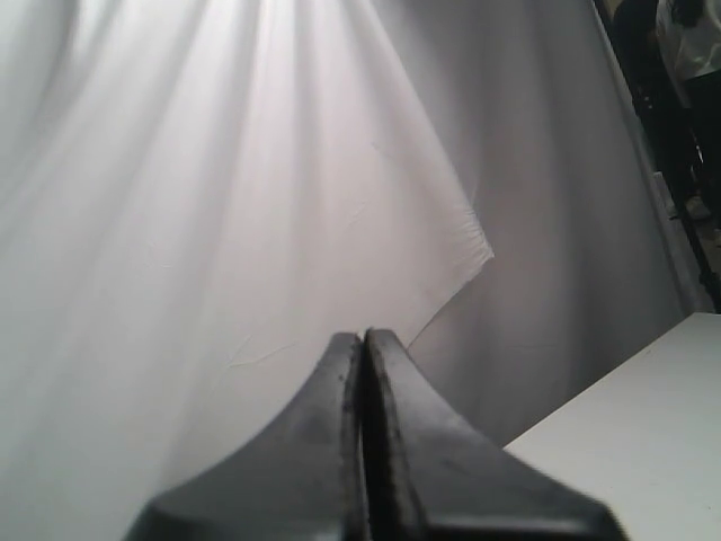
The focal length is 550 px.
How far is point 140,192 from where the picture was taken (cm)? 76.5 cm
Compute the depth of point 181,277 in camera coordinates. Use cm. 77.5 cm
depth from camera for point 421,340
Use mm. 896 mm
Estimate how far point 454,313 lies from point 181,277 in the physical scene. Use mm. 432 mm
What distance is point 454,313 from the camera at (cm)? 91.3 cm
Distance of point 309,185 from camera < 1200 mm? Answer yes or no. Yes
